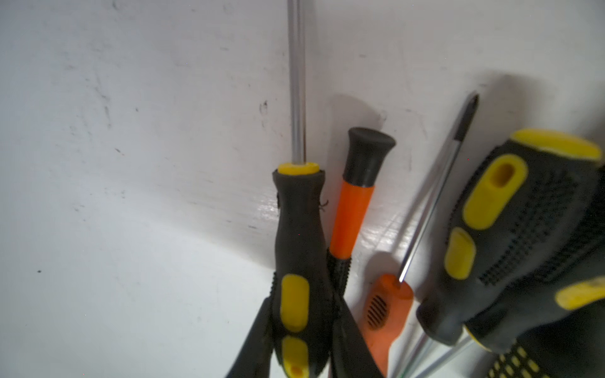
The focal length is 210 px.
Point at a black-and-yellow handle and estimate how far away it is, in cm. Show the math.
Location: (303, 293)
Endpoints: (275, 270), (327, 270)
Size in pixels = 327 - 275 = 52 px
Real size ≈ 1.9 cm
Depth = focal length × real size / size in pixels = 210 × 1.9 / 52 = 7.7 cm
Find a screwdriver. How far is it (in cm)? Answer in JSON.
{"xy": [389, 301], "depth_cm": 8.8}
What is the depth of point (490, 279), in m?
0.068
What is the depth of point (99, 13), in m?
0.077
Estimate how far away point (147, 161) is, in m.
0.097
